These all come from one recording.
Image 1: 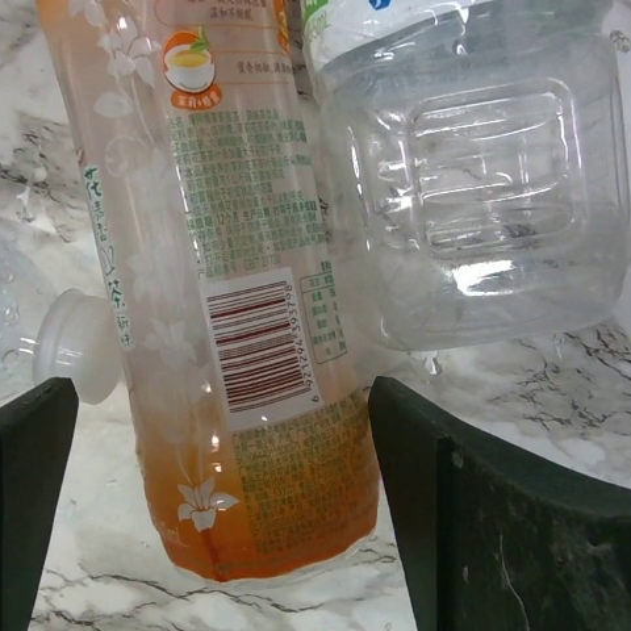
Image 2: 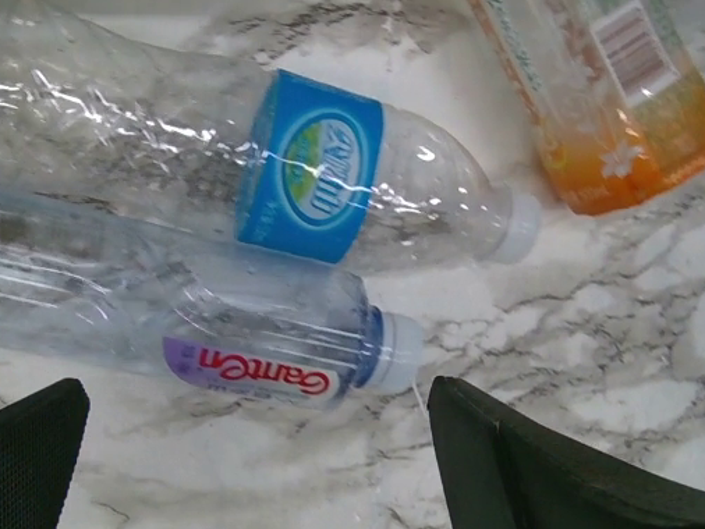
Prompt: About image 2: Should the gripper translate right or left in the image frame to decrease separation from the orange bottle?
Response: right

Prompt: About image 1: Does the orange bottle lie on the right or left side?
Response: left

